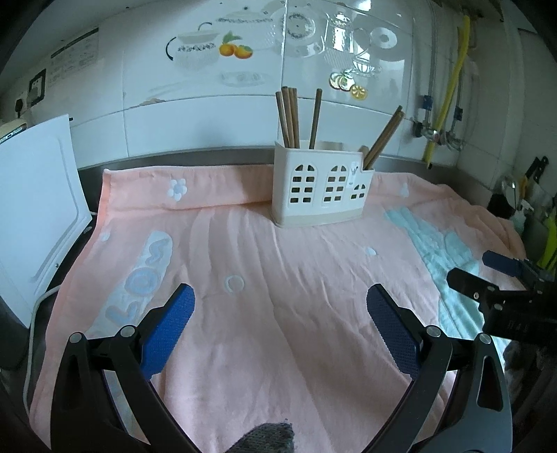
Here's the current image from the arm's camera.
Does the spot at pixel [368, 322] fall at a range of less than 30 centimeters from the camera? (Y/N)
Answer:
Y
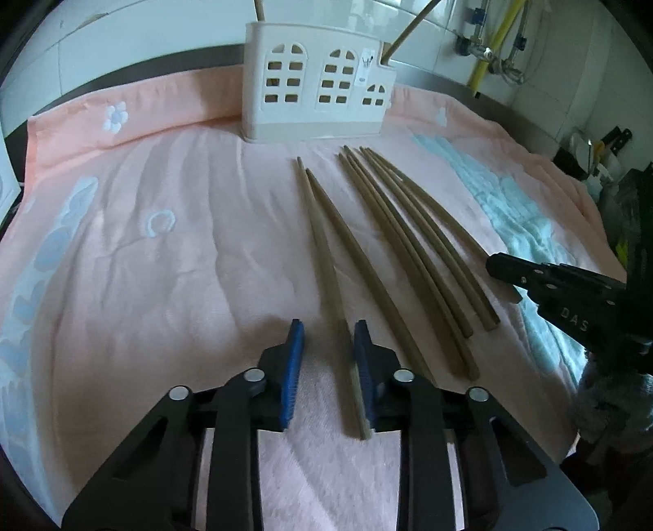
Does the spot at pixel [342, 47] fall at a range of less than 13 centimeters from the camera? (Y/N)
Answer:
N
